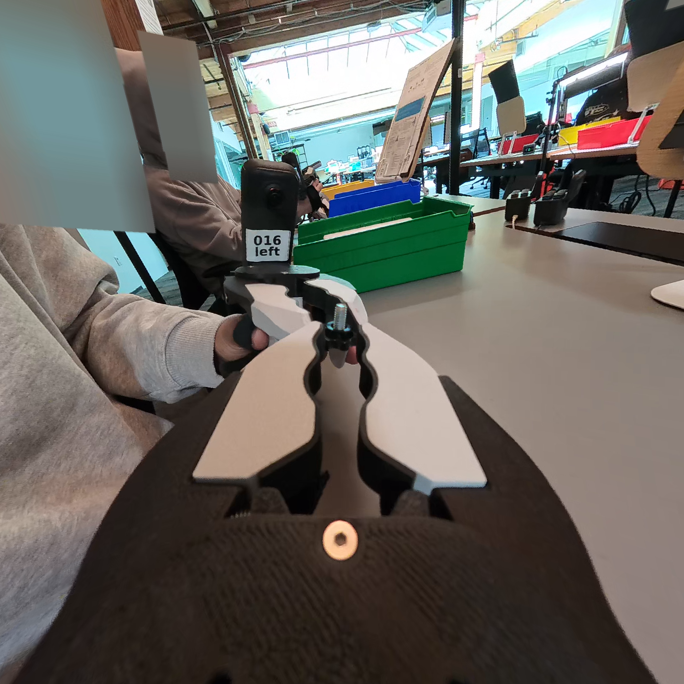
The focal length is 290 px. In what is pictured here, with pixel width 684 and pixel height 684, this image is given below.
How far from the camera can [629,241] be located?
45.6cm

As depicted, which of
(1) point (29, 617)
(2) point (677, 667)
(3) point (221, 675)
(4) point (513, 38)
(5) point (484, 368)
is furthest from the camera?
(4) point (513, 38)

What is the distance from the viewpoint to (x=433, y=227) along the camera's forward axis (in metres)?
0.44

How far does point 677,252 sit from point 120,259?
485.2 cm

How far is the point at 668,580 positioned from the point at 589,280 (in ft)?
1.17

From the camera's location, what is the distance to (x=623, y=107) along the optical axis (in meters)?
1.75

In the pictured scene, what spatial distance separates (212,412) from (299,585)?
0.05 m

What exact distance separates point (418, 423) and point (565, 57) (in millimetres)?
7611

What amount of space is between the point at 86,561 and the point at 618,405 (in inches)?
11.77

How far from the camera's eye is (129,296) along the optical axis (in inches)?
12.70

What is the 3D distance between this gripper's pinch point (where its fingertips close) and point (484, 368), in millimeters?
191

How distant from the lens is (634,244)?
445 millimetres

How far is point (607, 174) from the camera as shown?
160.9cm

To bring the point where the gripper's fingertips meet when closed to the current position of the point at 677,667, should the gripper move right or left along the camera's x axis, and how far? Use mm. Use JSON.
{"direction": "right", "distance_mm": 130}

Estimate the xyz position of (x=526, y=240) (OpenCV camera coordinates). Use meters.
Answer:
(0.354, -0.194, 0.550)

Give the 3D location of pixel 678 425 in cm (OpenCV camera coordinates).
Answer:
(22.4, 5.6, 19.1)

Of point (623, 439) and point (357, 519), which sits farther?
point (623, 439)

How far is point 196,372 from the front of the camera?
0.28 metres

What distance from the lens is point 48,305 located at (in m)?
0.27

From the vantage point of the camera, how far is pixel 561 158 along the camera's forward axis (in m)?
1.74

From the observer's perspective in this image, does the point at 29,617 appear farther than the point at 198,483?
Yes

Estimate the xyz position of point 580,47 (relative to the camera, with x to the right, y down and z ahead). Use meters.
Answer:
(3.901, -4.802, 4.686)

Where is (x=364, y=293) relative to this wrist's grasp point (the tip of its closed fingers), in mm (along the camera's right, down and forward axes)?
(40, -77, 348)

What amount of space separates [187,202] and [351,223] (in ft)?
2.00

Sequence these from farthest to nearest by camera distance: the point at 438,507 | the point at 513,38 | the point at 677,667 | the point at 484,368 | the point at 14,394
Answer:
the point at 513,38
the point at 484,368
the point at 14,394
the point at 677,667
the point at 438,507

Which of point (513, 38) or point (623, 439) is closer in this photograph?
point (623, 439)

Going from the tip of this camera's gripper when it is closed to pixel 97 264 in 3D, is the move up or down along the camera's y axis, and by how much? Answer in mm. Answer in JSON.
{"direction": "up", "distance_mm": 80}
